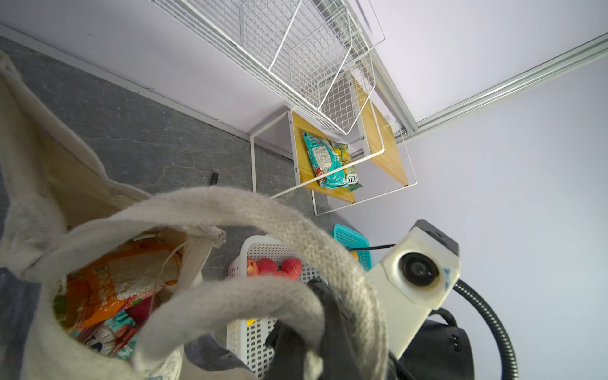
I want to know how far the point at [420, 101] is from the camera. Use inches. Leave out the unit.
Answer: 25.9
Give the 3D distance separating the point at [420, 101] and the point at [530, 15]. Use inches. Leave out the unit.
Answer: 10.2
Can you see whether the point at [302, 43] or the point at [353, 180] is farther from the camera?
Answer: point at [353, 180]
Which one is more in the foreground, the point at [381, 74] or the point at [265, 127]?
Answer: point at [381, 74]
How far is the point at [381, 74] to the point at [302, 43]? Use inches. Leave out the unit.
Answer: 7.7
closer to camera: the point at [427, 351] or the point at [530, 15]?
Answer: point at [427, 351]
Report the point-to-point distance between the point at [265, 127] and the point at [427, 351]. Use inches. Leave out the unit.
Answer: 22.9
